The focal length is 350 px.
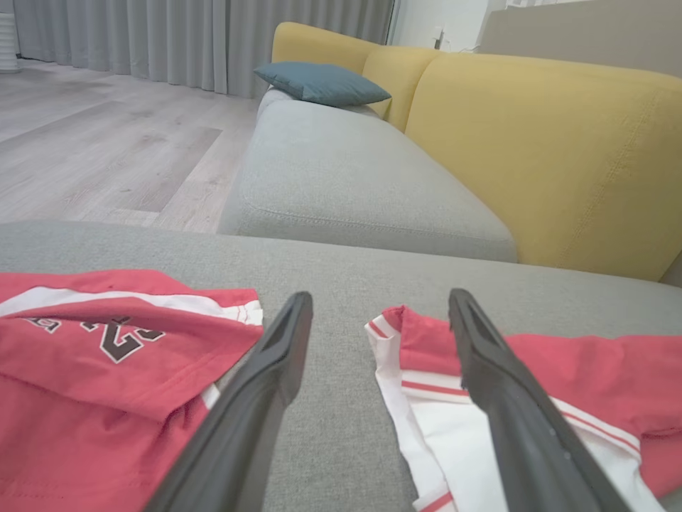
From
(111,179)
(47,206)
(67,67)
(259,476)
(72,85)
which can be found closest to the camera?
(259,476)

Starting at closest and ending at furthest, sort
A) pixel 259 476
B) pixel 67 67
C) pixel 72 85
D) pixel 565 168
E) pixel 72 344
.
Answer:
pixel 259 476 < pixel 72 344 < pixel 565 168 < pixel 72 85 < pixel 67 67

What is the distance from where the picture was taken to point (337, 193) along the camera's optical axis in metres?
0.616

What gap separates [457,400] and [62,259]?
340mm

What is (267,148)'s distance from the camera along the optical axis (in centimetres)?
79.0

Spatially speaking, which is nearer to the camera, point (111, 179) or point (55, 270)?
point (55, 270)

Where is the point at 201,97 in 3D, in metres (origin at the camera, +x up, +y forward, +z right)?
(1.282, 2.963, -1.118)

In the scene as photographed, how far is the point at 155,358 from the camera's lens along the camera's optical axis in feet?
0.647

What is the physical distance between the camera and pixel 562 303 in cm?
36.8

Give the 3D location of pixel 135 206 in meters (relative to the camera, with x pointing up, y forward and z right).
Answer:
(0.157, 1.179, -0.653)

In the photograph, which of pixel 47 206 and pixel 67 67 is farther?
pixel 67 67

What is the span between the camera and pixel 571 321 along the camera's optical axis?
33.5 centimetres

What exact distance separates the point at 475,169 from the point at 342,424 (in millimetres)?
874

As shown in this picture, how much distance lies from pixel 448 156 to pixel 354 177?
541 millimetres

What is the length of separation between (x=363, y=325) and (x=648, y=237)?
651mm

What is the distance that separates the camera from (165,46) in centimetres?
311.6

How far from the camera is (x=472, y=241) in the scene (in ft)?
2.051

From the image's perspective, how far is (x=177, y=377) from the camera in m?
0.196

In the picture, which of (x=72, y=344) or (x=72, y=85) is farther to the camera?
(x=72, y=85)

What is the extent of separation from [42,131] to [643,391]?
7.127ft

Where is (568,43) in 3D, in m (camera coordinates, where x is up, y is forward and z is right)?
(0.683, 1.044, 0.725)

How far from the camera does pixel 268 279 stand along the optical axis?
0.323m

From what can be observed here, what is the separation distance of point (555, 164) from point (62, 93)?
9.132ft
